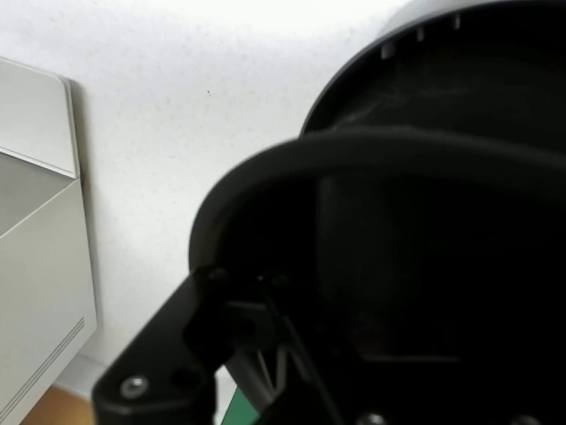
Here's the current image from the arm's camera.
So how far away from us is the point at (16,75) in this picture? 361 mm.
Check whether the distance from the camera to the point at (107,191) is below 200 mm. Yes or no? No.
If you stretched a string from the point at (56,39) straight to the point at (43,271), how long would it be? 211 mm.
What's the range from the camera to the point at (311,47)? 302 mm.
Depth-wise, which is further back, the point at (263,132) or the point at (43,271)? The point at (43,271).
